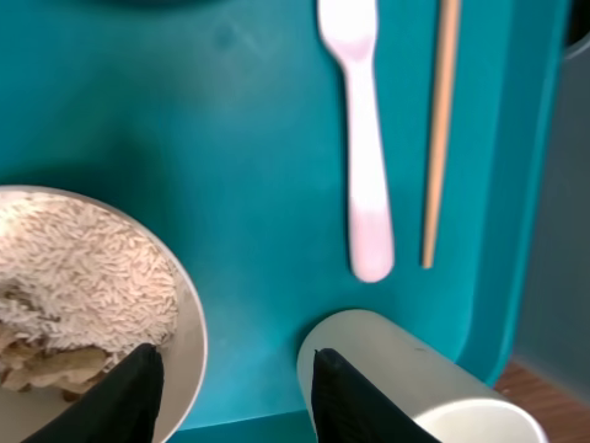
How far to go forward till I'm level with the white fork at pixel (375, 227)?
It's 9.9 centimetres.

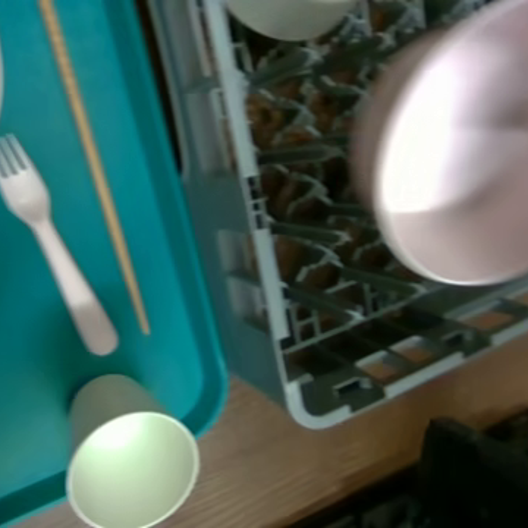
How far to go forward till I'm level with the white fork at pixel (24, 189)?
It's 22.0 centimetres.

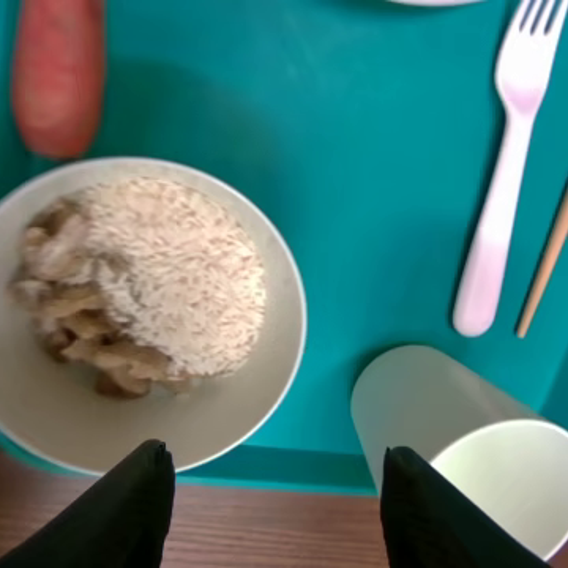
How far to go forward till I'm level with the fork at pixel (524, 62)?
It's 16.2 centimetres.

